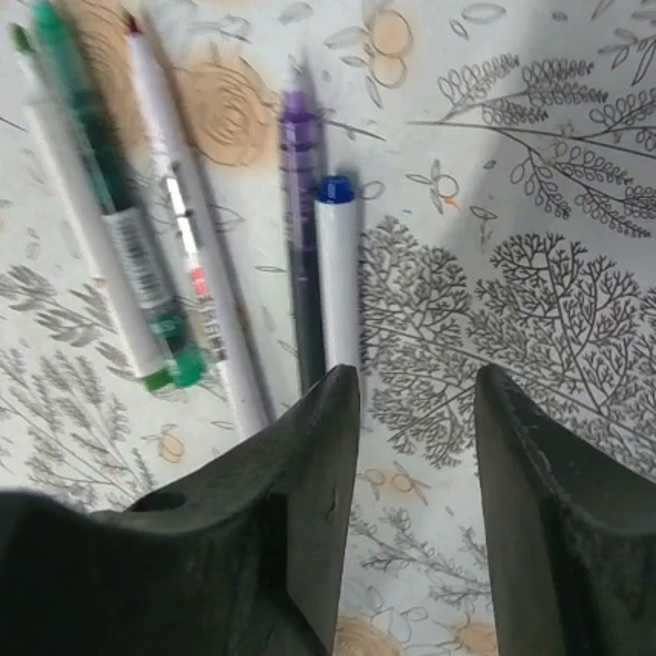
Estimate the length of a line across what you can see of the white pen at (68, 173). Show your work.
True size ~ 10.5 cm
Opposite edges: (17, 53), (159, 388)
Size in pixels = sqrt((159 - 17)**2 + (388 - 53)**2) = 364 px
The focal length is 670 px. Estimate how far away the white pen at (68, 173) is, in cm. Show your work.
Depth = focal length * true size / size in pixels = 670 * 10.5 / 364 = 19.3 cm
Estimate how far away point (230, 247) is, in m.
0.191
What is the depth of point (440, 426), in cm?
19.2
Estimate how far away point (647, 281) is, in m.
0.153
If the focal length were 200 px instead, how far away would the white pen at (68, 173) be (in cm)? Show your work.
Depth = focal length * true size / size in pixels = 200 * 10.5 / 364 = 5.8 cm
